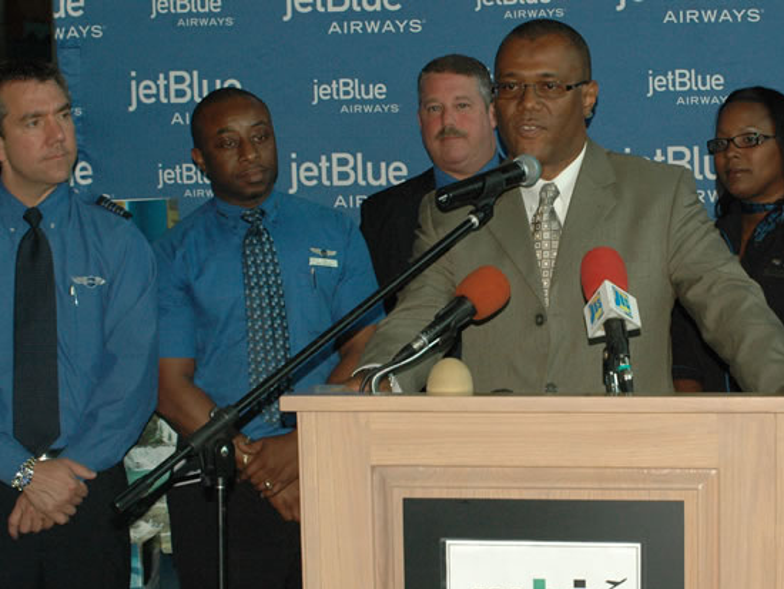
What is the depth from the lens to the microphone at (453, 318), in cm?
193.8
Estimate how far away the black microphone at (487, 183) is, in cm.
210.2
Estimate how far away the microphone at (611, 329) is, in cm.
179.4
